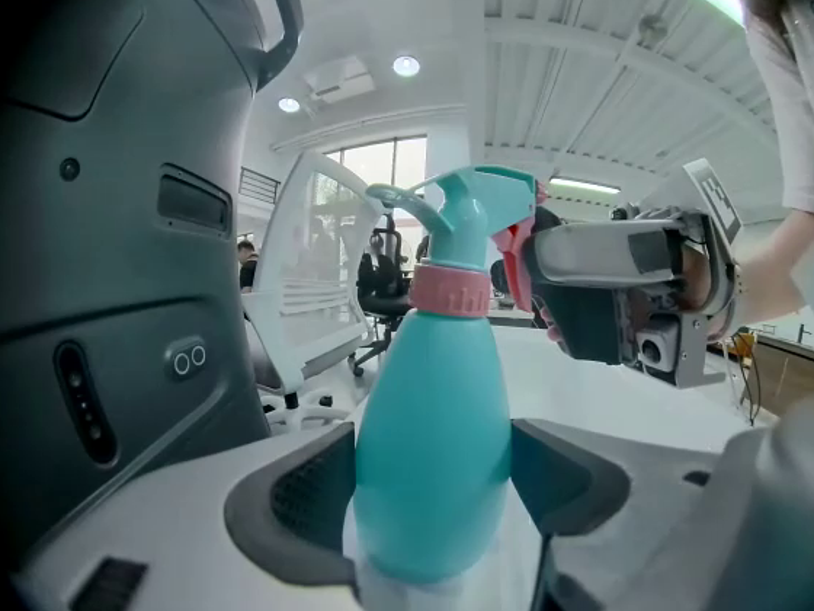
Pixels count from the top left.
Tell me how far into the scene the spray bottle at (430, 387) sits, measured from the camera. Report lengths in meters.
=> Looks like 0.064m.
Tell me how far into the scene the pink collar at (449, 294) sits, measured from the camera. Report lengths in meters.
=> Looks like 0.066m.
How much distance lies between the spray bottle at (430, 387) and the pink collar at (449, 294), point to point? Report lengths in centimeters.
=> About 2.9cm apart.
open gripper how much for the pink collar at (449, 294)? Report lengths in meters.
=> Around 0.014m, I'd say.
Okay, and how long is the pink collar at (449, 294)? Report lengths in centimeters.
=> My estimate is 2.6cm.
